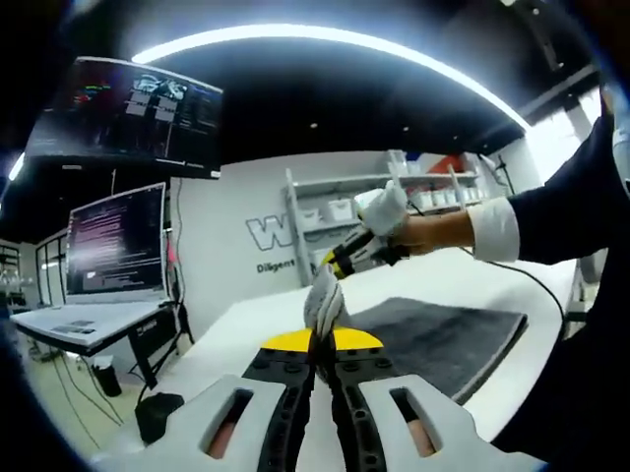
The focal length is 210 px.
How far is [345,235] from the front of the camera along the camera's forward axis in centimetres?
320.0

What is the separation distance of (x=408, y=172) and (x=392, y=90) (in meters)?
1.321

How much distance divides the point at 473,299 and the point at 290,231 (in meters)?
2.775

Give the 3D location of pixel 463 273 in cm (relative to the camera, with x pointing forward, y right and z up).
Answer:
(51.1, 43.5, -11.8)

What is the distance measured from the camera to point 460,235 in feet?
0.970

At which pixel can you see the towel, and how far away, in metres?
(433, 331), 0.255 metres

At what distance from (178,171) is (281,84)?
2.186 meters

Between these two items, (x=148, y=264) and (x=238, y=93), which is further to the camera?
(x=238, y=93)

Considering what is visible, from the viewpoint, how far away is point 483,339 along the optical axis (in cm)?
17.4

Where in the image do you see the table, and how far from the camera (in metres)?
[237, 338], 0.437 metres

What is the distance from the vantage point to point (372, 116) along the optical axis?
274.1cm

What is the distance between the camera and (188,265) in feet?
8.086

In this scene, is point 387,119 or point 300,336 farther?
point 387,119

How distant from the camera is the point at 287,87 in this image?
199.1 centimetres

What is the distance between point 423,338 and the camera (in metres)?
0.246

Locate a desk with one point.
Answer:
(98, 320)

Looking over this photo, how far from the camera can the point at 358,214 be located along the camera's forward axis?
12.34 inches

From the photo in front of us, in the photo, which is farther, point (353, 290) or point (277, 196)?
point (277, 196)

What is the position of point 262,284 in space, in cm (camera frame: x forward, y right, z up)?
(275.5, -77.2, -68.9)

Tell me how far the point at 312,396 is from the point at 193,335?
2995 millimetres
